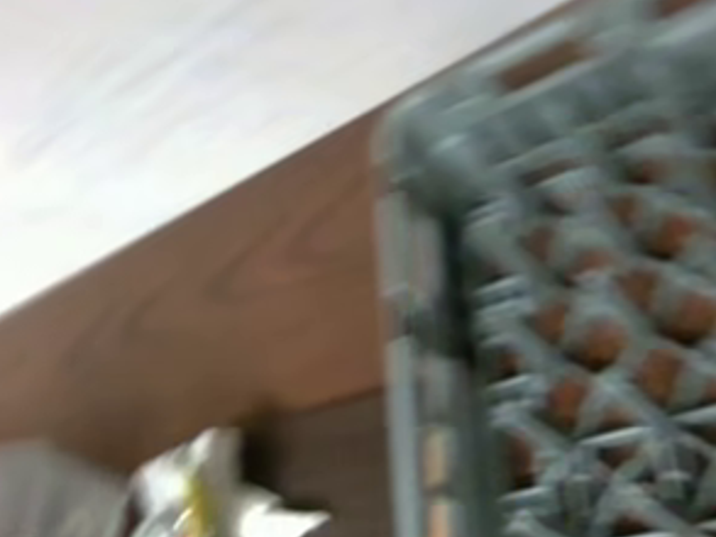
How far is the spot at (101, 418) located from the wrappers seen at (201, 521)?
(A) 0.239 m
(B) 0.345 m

(A) 0.239 m

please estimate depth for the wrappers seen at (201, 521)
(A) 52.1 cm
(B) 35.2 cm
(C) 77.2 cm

(A) 52.1 cm

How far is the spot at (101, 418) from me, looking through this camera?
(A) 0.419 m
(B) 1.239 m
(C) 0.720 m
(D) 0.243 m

(C) 0.720 m

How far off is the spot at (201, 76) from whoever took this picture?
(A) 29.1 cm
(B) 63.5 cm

(B) 63.5 cm

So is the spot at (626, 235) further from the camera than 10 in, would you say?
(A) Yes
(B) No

(A) Yes

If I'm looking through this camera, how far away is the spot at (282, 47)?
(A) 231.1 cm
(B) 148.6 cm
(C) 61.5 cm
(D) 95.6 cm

(C) 61.5 cm

